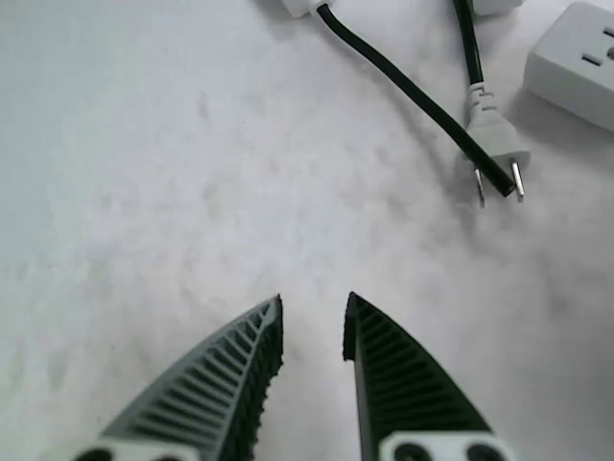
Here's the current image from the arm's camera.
Input: What distance separates the spot at x=210, y=96 from the camera? (Unit: centimetres) Tell me briefly.
Output: Roughly 18.7 centimetres.
Input: What's the distance from my viewpoint to the spot at x=603, y=288? (Unit: centimetres) Tell me briefly.
Output: The spot at x=603, y=288 sits about 13.0 centimetres away.
Input: What's the camera depth reading for the spot at x=512, y=27? (Unit: centimetres) Tell me briefly.
Output: It's roughly 15.9 centimetres from the lens.
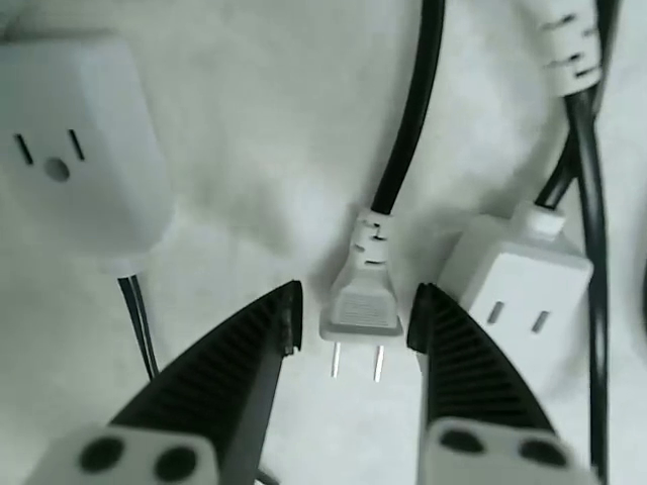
Input: What distance separates the spot at x=493, y=226 from the camera? (Unit: centimetres) Tell me briefly.
Output: Roughly 12.0 centimetres.
Input: What's the distance from my viewpoint to the spot at x=161, y=99? (Unit: centimetres) Tell me briefly.
Output: The spot at x=161, y=99 sits about 11.5 centimetres away.
Input: What's the camera depth reading for the spot at x=366, y=99? (Unit: centimetres) Tell me briefly.
Output: It's roughly 11.2 centimetres from the lens.
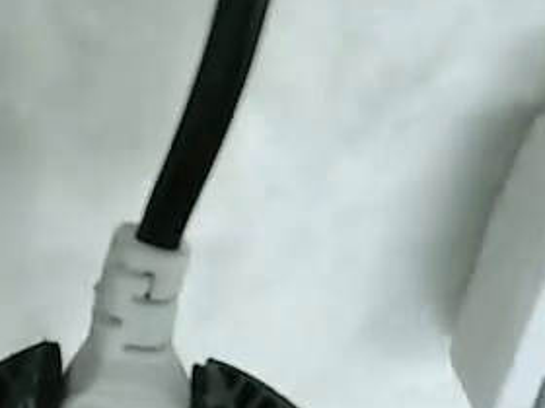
Input: What distance separates the spot at x=250, y=197 from the camera? (Unit: centimetres) Tell me briefly.
Output: Roughly 14.5 centimetres.
Input: What's the distance from my viewpoint to the spot at x=501, y=354? (Unit: centimetres) Tell me briefly.
Output: The spot at x=501, y=354 sits about 14.5 centimetres away.
Input: What's the camera depth reading for the spot at x=24, y=191? (Unit: centimetres) Tell me briefly.
Output: It's roughly 14.2 centimetres from the lens.
